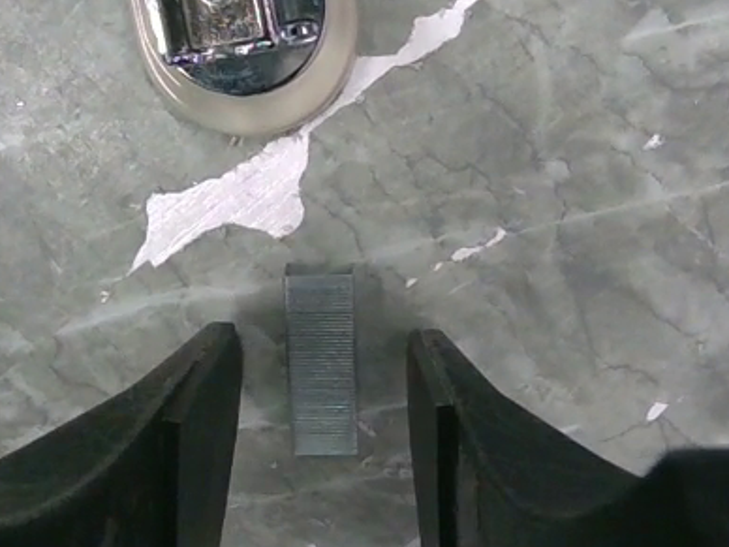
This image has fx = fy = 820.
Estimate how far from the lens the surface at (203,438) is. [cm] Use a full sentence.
The surface at (203,438) appears at a camera distance of 11.8 cm.

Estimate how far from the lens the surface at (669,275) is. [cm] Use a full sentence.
The surface at (669,275) appears at a camera distance of 15.0 cm.

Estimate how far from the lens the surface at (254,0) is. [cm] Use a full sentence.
The surface at (254,0) appears at a camera distance of 11.1 cm.

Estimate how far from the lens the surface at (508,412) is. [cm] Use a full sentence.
The surface at (508,412) appears at a camera distance of 10.0 cm.

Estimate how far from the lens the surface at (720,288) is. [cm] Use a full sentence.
The surface at (720,288) appears at a camera distance of 15.1 cm.

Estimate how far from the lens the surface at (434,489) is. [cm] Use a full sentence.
The surface at (434,489) appears at a camera distance of 10.2 cm.

